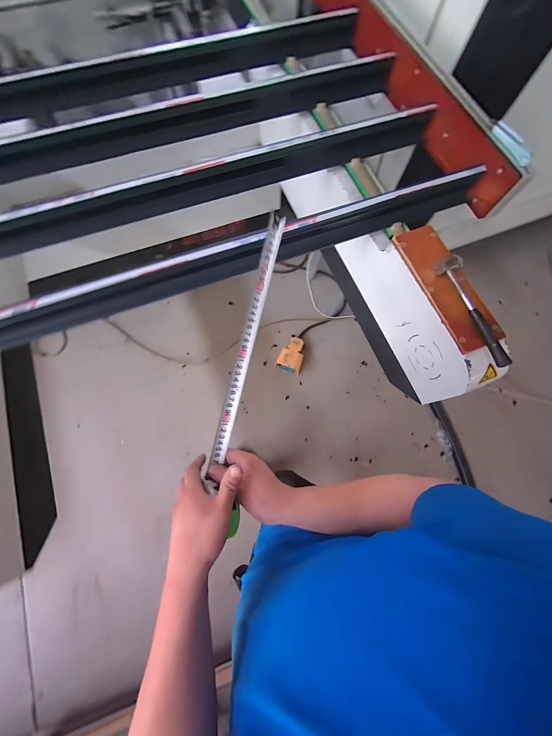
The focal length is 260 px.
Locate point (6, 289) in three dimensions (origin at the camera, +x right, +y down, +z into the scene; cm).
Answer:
(-82.8, -24.1, 80.1)

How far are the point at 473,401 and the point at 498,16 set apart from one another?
1.470 m

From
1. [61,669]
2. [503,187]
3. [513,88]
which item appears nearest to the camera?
[503,187]

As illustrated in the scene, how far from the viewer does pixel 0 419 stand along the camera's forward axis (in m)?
0.697

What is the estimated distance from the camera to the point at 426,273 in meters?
0.612

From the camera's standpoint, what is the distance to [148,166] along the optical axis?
117.0 centimetres

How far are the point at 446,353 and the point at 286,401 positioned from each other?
983mm

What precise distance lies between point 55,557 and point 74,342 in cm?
113.2

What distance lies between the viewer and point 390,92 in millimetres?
837

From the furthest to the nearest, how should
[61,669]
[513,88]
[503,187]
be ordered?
[61,669]
[513,88]
[503,187]

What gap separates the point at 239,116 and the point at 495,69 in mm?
858

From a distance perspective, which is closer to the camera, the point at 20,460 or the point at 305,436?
the point at 20,460

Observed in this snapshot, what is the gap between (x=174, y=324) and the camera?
1600 millimetres

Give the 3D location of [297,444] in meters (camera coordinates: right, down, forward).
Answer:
(0.118, 0.432, 1.464)

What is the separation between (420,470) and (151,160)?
6.631 ft

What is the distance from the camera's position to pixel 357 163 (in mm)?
746

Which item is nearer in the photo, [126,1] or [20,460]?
[20,460]

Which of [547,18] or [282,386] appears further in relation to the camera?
[282,386]

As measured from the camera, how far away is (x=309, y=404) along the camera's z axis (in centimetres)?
149.2

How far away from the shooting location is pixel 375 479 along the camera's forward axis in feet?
1.231

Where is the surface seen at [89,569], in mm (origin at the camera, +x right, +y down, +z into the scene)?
(-885, 958, 1236)

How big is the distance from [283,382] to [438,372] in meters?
0.940

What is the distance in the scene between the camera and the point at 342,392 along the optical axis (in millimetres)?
1523
